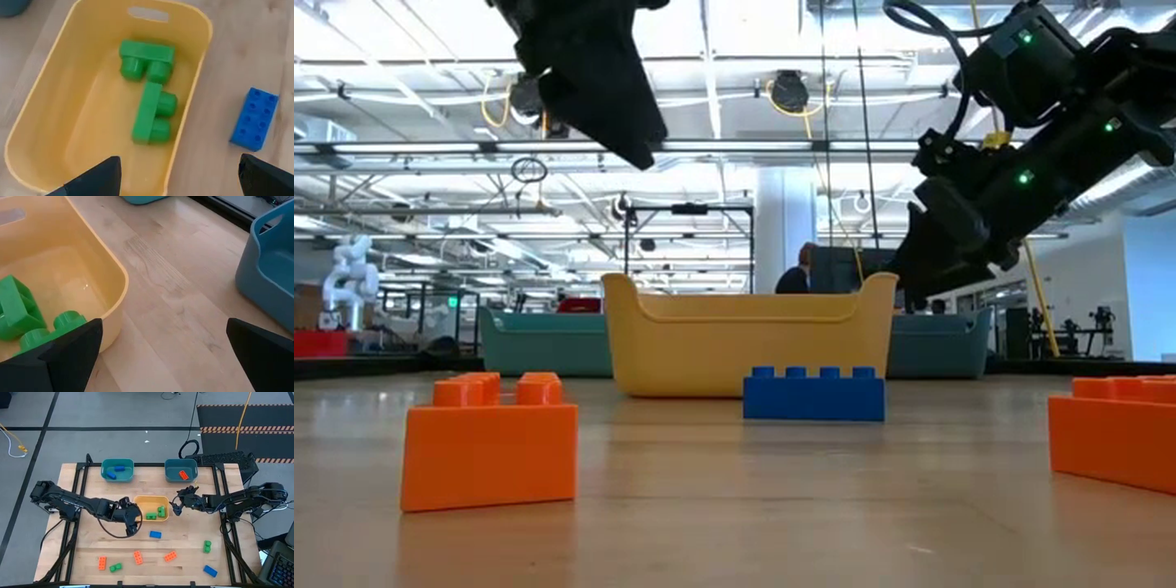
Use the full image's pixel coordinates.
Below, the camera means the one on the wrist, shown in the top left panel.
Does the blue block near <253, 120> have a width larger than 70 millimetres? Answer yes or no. No.
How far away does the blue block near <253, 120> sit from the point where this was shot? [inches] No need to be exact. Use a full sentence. From the viewpoint of this photo, the blue block near <253, 120> is 10 inches away.
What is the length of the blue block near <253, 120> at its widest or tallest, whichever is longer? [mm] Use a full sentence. The span of the blue block near <253, 120> along its longest direction is 68 millimetres.
